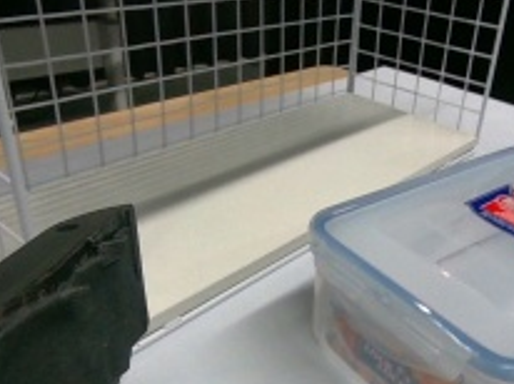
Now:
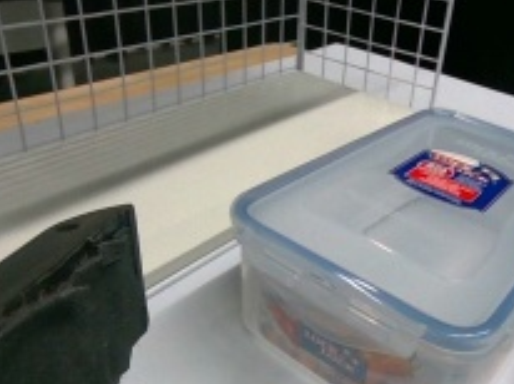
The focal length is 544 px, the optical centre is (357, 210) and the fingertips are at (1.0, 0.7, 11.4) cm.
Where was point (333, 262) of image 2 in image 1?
[396, 282]
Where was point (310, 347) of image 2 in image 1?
[369, 361]
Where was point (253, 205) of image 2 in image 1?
[329, 222]
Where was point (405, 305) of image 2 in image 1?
[457, 330]
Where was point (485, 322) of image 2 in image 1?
out of view
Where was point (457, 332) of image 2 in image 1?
[506, 363]
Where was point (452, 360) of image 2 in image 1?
out of view
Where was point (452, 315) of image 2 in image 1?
[503, 346]
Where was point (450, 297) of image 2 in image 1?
[505, 329]
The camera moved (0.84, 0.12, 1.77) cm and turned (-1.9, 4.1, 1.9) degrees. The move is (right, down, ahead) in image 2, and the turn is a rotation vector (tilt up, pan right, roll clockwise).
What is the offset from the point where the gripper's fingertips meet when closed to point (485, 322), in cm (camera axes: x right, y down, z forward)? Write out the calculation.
Match in image 1: out of view, so can't triangulate
Depth by eye ≈ 19.0 cm
Right of the camera = (x − centre x) × depth / focal length = (485 − 357) × 19.0 / 544 = 4.5 cm
Down from the camera = (y − centre y) × depth / focal length = (322 − 210) × 19.0 / 544 = 3.9 cm
From the fingertips = (right, down, depth) − fingertips = (4.5, 3.9, 19.0) − (1.0, 0.7, 11.4) = (3.5, 3.2, 7.6) cm
Is that point where the fingertips would close? no
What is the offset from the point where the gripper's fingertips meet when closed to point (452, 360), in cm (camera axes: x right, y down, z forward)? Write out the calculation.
Match in image 1: out of view, so can't triangulate
Depth by eye ≈ 18.7 cm
Right of the camera = (x − centre x) × depth / focal length = (452 − 357) × 18.7 / 544 = 3.3 cm
Down from the camera = (y − centre y) × depth / focal length = (360 − 210) × 18.7 / 544 = 5.2 cm
From the fingertips = (right, down, depth) − fingertips = (3.3, 5.2, 18.7) − (1.0, 0.7, 11.4) = (2.3, 4.5, 7.3) cm
Is that point where the fingertips would close? no
